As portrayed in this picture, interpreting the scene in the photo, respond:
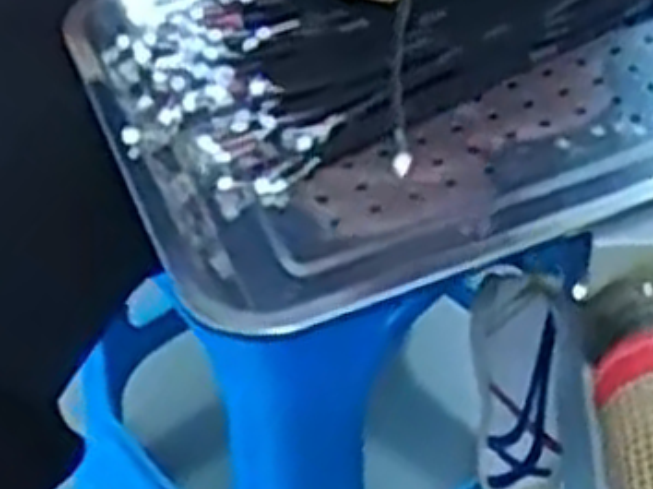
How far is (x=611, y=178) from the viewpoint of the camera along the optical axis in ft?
2.105

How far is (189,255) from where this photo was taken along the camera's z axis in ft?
2.023

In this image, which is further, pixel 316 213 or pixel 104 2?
pixel 104 2

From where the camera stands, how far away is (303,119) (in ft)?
2.275

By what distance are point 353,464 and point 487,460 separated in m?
0.104

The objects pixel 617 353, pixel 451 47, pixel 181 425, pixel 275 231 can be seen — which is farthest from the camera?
pixel 181 425

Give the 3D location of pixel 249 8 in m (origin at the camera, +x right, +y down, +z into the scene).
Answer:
(-0.040, -0.123, 0.735)

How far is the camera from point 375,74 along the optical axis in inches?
27.55

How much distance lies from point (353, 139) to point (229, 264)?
0.114 m

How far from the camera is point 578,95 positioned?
2.254 ft

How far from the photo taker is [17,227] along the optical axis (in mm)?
703

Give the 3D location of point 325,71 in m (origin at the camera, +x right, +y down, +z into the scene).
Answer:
(0.000, -0.087, 0.707)

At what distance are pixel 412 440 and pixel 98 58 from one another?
2.157 ft

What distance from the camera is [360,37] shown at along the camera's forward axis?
69.5 cm

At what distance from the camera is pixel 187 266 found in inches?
24.01

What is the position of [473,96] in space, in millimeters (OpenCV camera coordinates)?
(73, -73, 699)

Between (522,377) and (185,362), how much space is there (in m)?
0.350

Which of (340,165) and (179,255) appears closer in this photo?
(179,255)

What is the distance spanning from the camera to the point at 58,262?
0.705 meters

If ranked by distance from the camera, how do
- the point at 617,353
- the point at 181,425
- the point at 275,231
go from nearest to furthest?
the point at 617,353
the point at 275,231
the point at 181,425

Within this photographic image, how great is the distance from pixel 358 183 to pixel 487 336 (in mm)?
368

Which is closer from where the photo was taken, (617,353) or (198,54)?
(617,353)

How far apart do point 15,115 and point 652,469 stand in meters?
0.379
